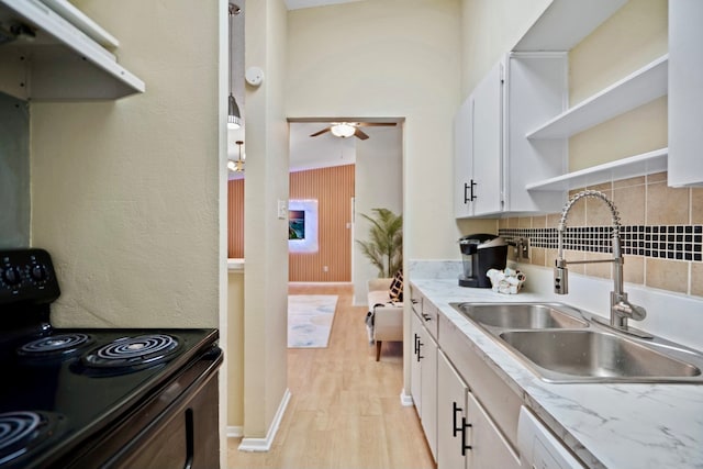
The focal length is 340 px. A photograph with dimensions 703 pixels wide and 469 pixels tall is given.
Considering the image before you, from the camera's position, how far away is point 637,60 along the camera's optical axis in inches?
49.9

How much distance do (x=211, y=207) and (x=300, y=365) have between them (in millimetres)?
2546

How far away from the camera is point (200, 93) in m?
1.07

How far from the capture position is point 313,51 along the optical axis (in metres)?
2.53

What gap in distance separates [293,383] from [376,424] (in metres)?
0.88

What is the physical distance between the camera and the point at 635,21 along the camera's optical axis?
128cm

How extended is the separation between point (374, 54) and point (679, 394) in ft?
8.29

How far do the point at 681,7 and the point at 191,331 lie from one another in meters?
1.51

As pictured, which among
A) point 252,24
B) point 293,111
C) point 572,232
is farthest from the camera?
point 293,111

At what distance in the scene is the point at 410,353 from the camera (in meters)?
2.53

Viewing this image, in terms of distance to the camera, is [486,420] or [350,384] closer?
[486,420]

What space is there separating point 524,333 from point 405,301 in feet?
4.72

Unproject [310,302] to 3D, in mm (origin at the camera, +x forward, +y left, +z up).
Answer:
(6348, 765, -1265)

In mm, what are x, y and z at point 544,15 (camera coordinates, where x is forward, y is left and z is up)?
(1429, -806, 914)

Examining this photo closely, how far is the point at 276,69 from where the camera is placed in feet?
7.27

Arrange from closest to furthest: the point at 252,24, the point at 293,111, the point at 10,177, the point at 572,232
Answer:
the point at 10,177
the point at 572,232
the point at 252,24
the point at 293,111

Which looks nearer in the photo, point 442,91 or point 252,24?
point 252,24

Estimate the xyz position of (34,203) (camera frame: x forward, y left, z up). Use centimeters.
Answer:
(106, 98, 10)

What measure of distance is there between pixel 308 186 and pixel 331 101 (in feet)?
20.8

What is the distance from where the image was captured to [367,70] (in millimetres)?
2535

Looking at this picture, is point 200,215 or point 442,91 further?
point 442,91

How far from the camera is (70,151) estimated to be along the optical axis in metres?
1.06

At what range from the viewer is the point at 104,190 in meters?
1.07
